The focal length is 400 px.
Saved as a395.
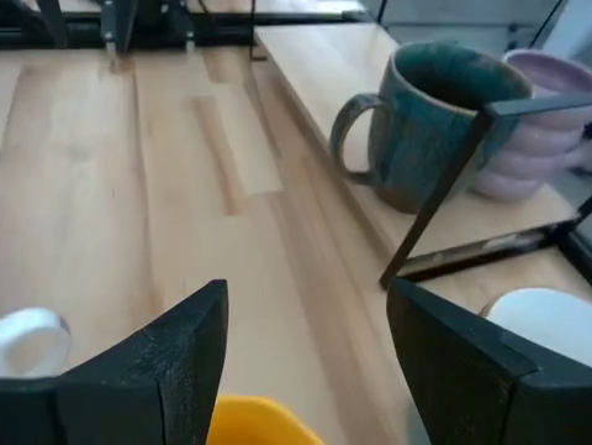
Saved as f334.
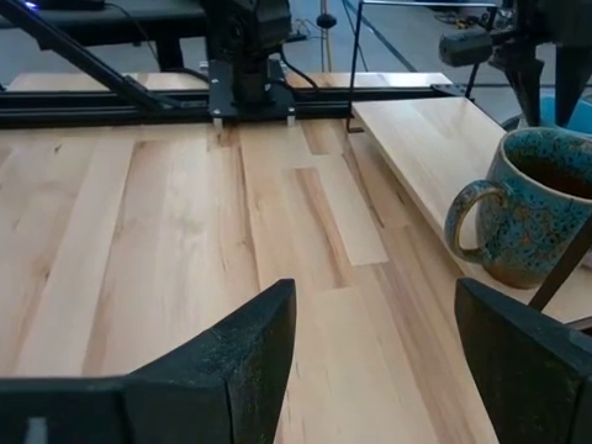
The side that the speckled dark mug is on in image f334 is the right.
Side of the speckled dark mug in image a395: right.
